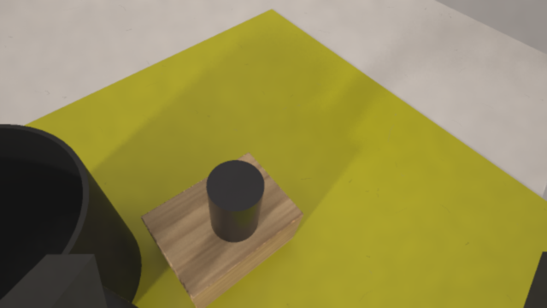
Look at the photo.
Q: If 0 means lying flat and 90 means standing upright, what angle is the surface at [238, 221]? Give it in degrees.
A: 90
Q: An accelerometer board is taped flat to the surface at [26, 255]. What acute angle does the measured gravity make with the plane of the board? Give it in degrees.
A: 90
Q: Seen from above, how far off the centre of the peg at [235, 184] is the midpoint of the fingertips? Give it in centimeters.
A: 5.2
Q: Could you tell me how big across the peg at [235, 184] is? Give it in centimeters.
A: 2.4
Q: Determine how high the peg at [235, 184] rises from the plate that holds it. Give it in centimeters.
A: 3.7
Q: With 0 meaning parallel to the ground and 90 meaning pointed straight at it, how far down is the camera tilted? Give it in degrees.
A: 56
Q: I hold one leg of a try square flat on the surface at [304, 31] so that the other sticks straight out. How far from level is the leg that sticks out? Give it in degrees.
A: 84
